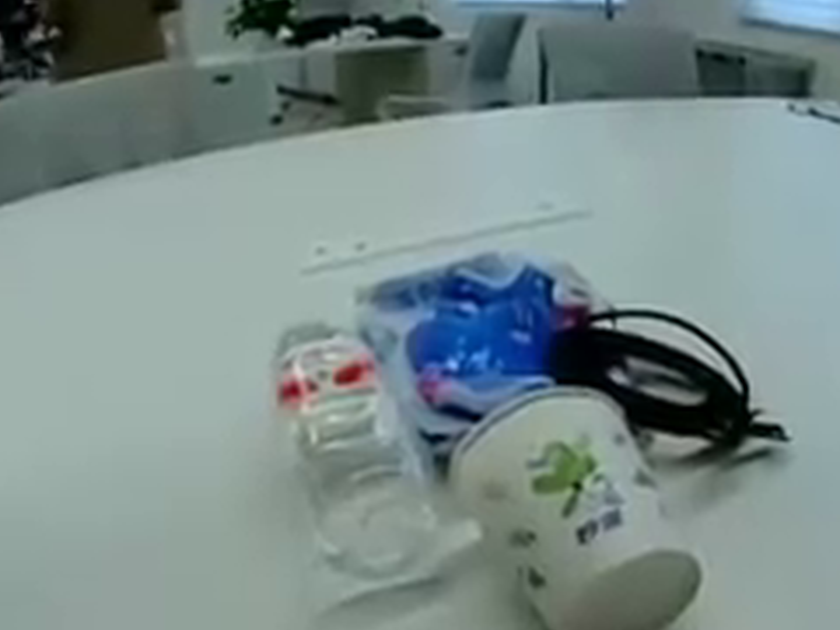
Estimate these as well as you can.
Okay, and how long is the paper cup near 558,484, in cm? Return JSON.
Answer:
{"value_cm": 9.6}
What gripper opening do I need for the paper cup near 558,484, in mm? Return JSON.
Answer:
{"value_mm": 56}
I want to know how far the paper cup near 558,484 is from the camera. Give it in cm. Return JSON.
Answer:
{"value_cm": 24.5}
